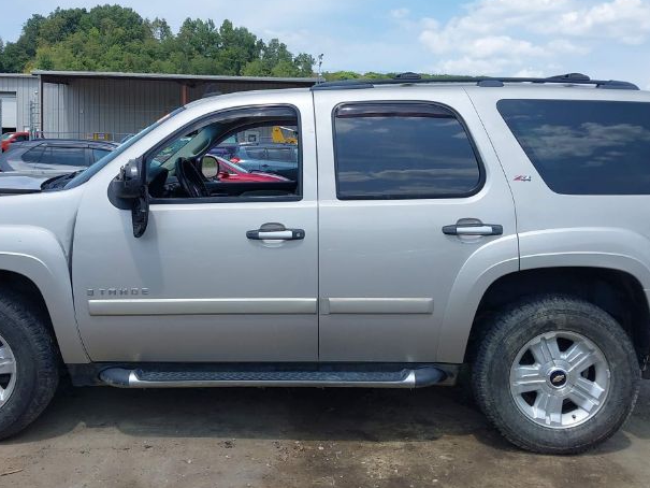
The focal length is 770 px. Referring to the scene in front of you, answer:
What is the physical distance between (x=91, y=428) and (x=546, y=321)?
266 centimetres

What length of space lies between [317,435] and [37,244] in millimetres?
1901

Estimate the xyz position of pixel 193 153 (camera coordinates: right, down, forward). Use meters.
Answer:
(-0.87, -0.60, 5.09)

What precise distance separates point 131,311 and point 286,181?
1242 mm

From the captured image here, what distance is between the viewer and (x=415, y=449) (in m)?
4.36

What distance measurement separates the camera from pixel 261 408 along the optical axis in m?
4.88

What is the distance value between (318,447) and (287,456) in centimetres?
21

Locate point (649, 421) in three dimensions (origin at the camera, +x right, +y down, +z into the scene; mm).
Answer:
(2000, 1094, 4861)

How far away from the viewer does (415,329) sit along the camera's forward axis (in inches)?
164

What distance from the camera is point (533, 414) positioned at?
14.0 feet

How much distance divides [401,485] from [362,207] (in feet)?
4.66

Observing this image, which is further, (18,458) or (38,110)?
(38,110)

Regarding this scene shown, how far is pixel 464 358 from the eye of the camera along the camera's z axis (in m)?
4.39

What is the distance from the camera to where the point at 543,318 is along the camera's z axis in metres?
4.16

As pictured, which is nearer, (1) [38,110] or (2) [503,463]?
(2) [503,463]

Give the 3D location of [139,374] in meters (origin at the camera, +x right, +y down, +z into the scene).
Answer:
(-1.01, 0.71, 4.17)

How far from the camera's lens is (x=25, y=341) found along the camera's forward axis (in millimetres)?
4126

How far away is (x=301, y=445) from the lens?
4.35 m

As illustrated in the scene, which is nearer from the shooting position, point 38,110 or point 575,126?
point 575,126

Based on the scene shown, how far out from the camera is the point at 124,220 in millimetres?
4072

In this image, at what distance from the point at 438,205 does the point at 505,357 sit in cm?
89
